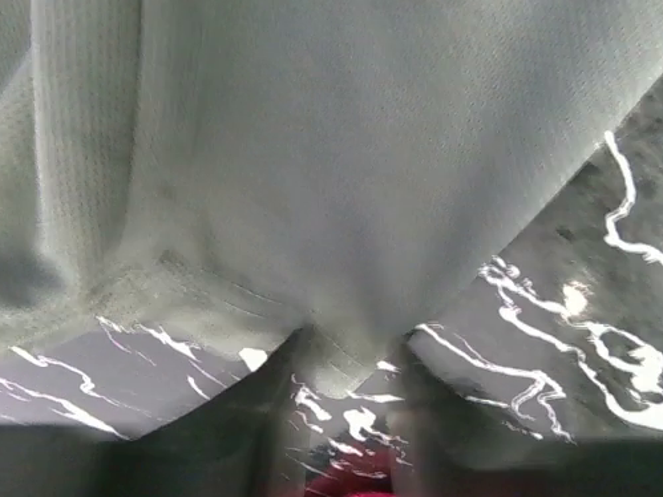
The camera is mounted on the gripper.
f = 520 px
> How far away from the viewer does the point at (71,408) sit (inches)?
Depth: 9.4 in.
> Find the depth of the point at (331,71). Use inches.
I'd estimate 3.6 in.
> Tell me if the point at (37,346) is nearer to the camera than 6 in. Yes or no?
No.
